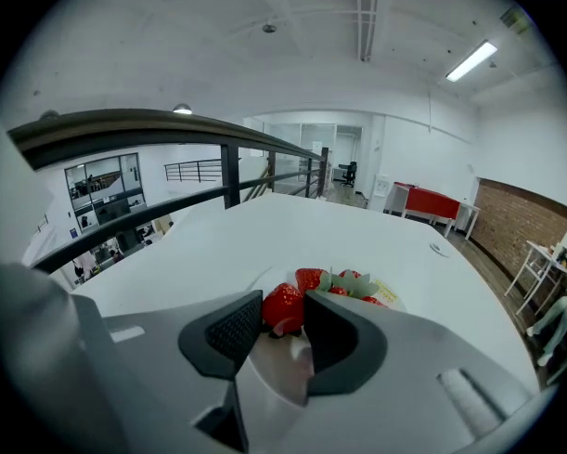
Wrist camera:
what's the real distance pixel x=192, y=186 to the white tabletop located at x=297, y=229
Reply in plain English.
About 568.6cm apart.
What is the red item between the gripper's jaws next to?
It is next to other strawberries.
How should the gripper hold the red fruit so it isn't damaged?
Gently, with a light squeeze
Ranking pixel x=192, y=186 and the white tabletop located at x=297, y=229 by distance from the camera, which comes out farther? Reply in plain English.
Pixel x=192, y=186 is the farther one.
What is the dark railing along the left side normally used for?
It is used to keep people from falling over the edge.
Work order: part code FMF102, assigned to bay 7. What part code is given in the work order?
FMF102
Find the distance between pixel x=367, y=246 and the camera. Reply in plain English.
Depth: 19.9cm.
How far is pixel x=186, y=190 to pixel x=367, y=246? Reply in plain English.
roughly 608.9cm
